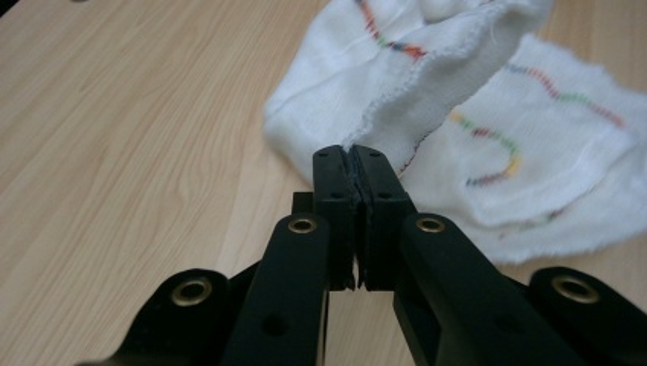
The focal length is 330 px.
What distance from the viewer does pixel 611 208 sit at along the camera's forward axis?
14.5 cm

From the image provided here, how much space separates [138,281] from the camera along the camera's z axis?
0.172 metres

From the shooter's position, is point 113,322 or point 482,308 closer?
point 482,308

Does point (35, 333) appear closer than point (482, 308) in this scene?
No

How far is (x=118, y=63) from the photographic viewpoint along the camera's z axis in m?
0.265

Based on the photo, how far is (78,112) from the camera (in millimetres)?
246

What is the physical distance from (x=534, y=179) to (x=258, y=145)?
0.148m

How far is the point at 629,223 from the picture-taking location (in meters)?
0.141

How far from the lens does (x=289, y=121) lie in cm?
16.9

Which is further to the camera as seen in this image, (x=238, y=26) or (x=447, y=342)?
(x=238, y=26)

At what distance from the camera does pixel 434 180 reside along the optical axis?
15.8 cm

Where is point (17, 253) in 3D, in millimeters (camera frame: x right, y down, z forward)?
(-181, 42, 195)

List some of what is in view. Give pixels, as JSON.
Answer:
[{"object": "cloth", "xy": [460, 99]}]

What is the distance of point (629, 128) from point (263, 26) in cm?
23.5

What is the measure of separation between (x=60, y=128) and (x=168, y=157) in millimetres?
104

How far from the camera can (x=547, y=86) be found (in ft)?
0.588

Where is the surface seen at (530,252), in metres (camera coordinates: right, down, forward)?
(0.090, 0.030, 0.143)

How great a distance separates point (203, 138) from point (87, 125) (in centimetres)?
9.8
